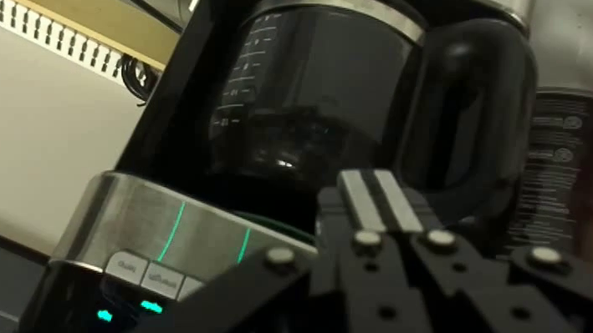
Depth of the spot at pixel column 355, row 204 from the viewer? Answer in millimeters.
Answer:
Approximately 150 mm.
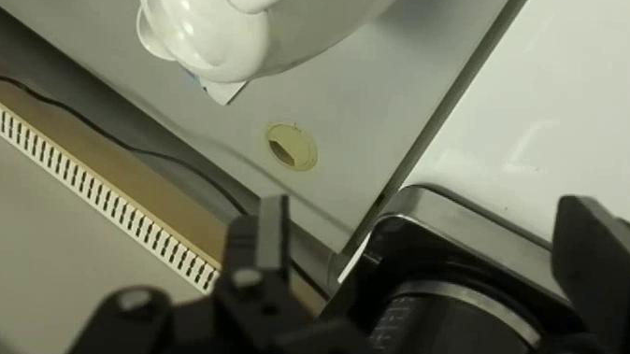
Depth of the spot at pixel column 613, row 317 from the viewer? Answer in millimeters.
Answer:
Approximately 137 mm.
